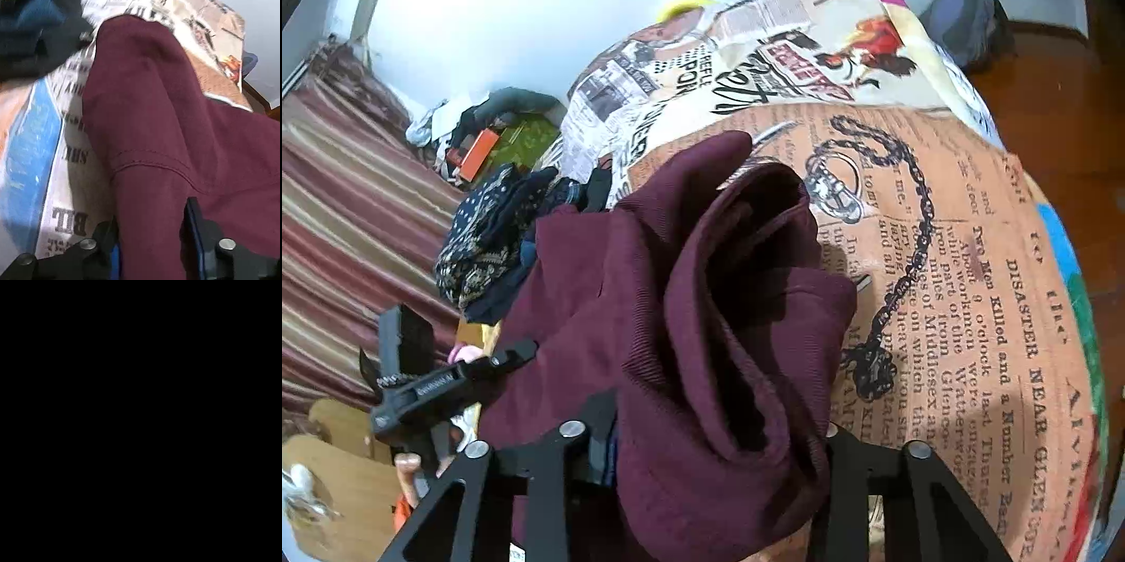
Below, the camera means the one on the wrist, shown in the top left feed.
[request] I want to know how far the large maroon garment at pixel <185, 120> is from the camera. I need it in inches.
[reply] roughly 5.9 in
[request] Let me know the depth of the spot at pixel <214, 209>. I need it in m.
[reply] roughly 0.137 m
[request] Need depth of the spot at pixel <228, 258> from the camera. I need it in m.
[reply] roughly 0.066 m
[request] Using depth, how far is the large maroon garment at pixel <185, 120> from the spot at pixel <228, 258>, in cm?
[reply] roughly 10.3 cm
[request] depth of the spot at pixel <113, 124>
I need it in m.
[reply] roughly 0.125 m
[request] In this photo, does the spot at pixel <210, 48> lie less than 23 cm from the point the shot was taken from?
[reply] no
